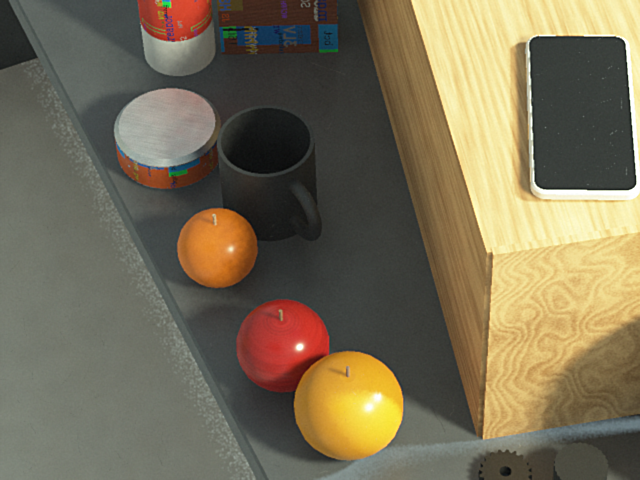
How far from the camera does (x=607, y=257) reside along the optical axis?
4.423 ft

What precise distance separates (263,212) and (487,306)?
0.27 metres

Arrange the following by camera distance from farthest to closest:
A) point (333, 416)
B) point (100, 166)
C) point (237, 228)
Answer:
point (100, 166)
point (237, 228)
point (333, 416)

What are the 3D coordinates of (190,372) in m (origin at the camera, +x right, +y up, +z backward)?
(-0.153, -0.156, -2.441)

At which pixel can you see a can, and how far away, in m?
(168, 138), 1.634 m

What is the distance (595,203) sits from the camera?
135.1 cm

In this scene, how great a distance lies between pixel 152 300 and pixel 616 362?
1.15 meters

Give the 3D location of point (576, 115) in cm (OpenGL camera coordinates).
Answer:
(17.2, 8.4, -139.0)

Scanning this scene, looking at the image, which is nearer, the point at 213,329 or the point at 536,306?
the point at 536,306

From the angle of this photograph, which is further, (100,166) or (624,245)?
(100,166)

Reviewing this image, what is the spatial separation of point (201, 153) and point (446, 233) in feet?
0.79

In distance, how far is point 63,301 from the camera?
8.251 ft

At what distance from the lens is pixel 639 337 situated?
4.667ft

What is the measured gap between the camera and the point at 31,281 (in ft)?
8.32

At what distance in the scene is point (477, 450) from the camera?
147.8cm

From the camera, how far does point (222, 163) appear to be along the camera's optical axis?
61.78 inches

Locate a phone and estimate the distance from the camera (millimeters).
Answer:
(581,118), 1388 millimeters

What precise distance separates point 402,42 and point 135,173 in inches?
9.63

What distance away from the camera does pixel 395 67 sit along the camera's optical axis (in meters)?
1.61
